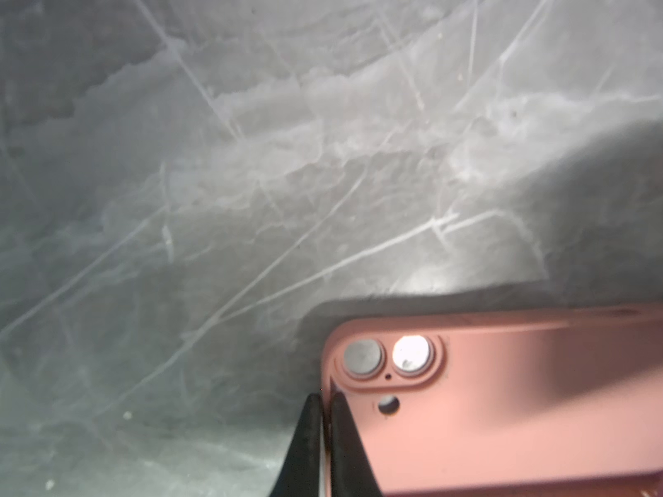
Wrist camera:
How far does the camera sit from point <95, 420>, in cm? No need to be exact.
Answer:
10 centimetres.
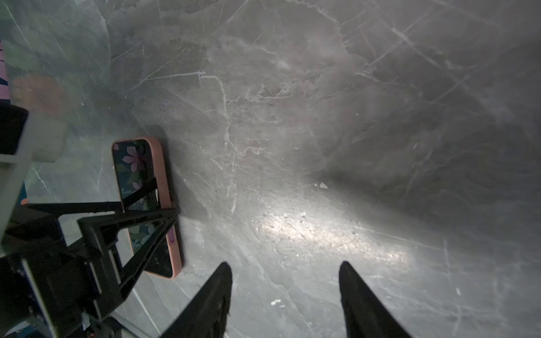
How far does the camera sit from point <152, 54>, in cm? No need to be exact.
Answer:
20 centimetres.
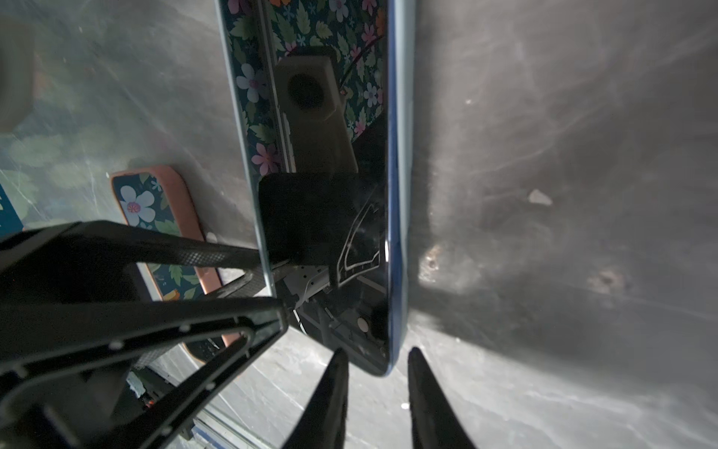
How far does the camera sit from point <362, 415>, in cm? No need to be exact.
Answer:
15 centimetres.
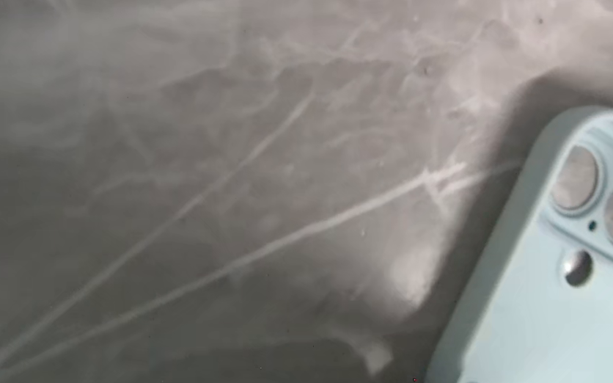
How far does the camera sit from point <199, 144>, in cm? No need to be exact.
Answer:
9 centimetres.
